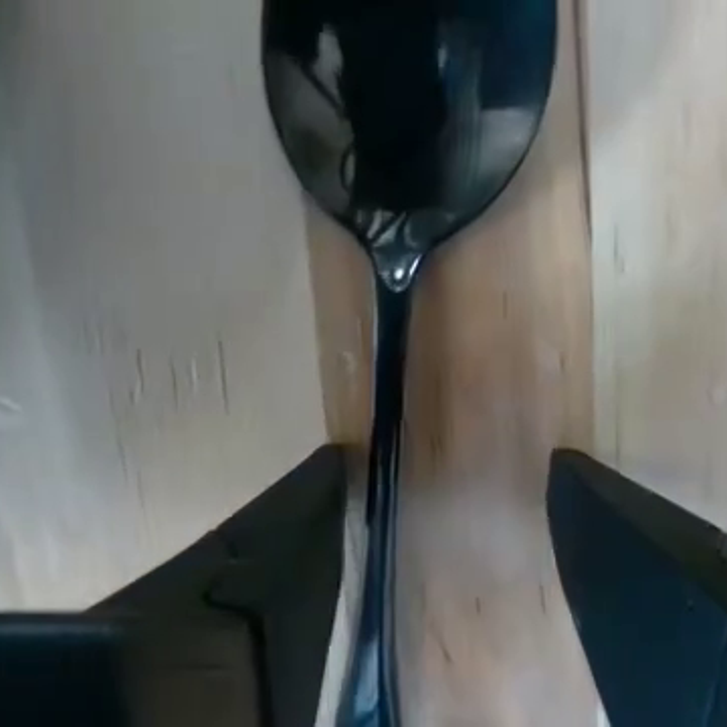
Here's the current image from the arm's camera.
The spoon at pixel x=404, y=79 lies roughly 0.063 m from the fingertips.
